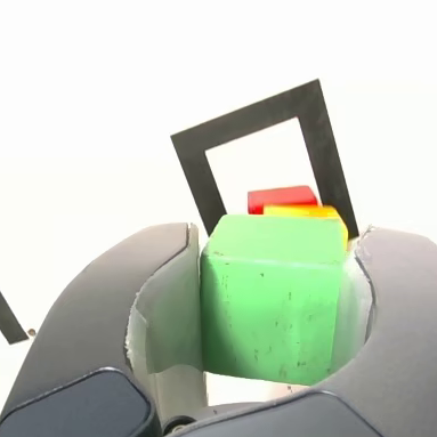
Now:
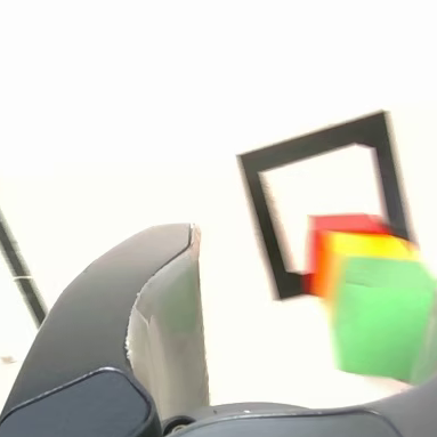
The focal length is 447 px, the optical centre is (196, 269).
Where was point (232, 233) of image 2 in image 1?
[176, 213]
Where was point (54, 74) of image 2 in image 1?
out of view
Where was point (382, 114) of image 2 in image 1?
[312, 87]
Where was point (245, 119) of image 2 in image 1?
[179, 99]
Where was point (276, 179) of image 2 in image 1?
[214, 157]
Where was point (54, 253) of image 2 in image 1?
[4, 244]
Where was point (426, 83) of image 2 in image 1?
[351, 55]
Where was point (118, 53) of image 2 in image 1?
[47, 38]
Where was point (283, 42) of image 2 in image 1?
[210, 20]
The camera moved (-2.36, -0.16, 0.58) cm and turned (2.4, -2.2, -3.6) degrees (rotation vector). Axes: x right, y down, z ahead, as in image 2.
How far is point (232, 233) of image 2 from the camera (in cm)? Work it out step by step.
In image 1: (176, 213)
Lens distortion: small
With the camera's turn undone = (176, 213) rotated by (-2.4, 2.2, 3.6) degrees = (196, 231)
Shift in x = 196 - 232 = -36 px
Pixels from centre = 196 - 196 = 0 px
Depth = (focal length · move right - pixels from centre · move ahead) / shift = (447 · (-2.36) - 0 · 0.58) / (-36) = (-1054.92 - 0) / (-36) = -1054.92 / (-36) = 29.3 cm
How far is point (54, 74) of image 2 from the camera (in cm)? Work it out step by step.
In image 1: out of view, so can't triangulate
Depth ≈ 28.5 cm
